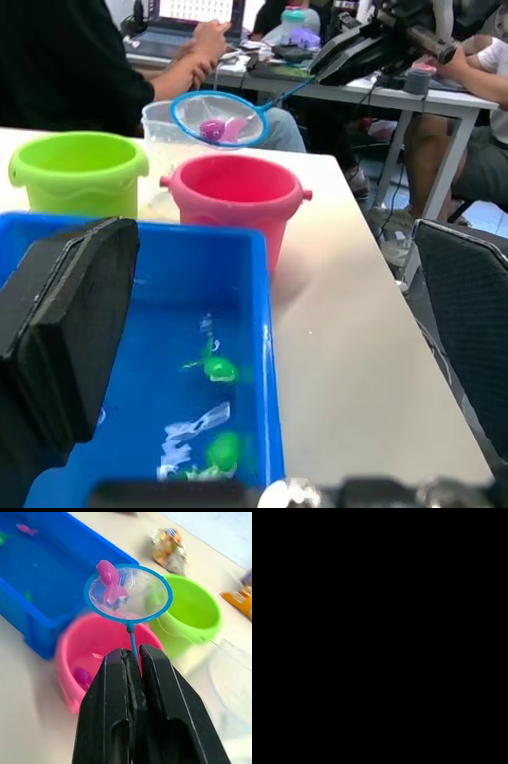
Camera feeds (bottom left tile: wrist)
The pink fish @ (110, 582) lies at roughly 17.8 cm from the camera.
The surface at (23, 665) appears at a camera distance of 26.6 cm.
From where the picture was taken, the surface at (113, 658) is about 7.7 cm away.
